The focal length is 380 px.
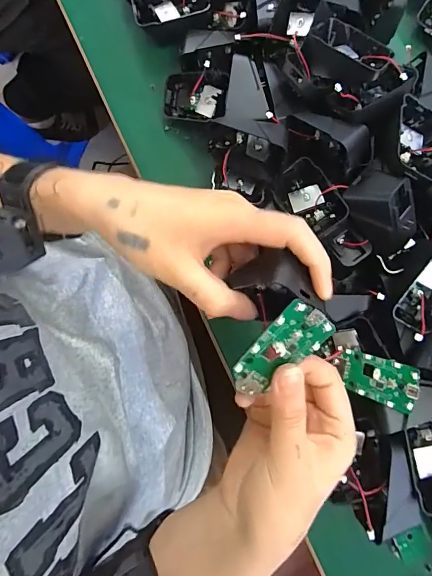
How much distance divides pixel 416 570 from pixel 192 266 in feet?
1.040

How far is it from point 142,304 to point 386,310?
0.817 feet

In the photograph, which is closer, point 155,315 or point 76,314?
point 76,314

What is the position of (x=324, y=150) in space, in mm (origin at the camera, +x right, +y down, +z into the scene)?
(94, -121, 296)

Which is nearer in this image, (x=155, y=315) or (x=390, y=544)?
(x=390, y=544)

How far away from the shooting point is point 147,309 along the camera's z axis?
43.1 centimetres

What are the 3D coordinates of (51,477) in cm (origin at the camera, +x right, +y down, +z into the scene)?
(-8.9, 9.8, 25.9)

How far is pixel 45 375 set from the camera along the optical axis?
0.973ft

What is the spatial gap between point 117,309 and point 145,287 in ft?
0.161

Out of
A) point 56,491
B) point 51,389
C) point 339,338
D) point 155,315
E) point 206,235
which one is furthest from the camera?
point 155,315

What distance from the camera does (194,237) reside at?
22.0 centimetres

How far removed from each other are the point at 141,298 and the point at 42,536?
21.7cm

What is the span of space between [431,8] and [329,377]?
0.370 meters

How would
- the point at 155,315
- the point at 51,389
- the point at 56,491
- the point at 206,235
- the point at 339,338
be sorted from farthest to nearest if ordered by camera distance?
the point at 155,315, the point at 339,338, the point at 51,389, the point at 56,491, the point at 206,235

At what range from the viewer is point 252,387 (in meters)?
0.236

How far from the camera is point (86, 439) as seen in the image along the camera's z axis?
0.289 metres

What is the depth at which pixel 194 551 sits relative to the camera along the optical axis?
0.918ft

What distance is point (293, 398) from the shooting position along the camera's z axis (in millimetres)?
228

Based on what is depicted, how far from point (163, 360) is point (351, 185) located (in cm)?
25.8

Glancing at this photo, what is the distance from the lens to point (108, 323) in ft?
1.249

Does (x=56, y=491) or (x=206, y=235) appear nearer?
(x=206, y=235)

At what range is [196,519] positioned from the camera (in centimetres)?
29.4

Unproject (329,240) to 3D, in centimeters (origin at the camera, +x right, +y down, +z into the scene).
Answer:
(9.9, -4.5, 31.2)
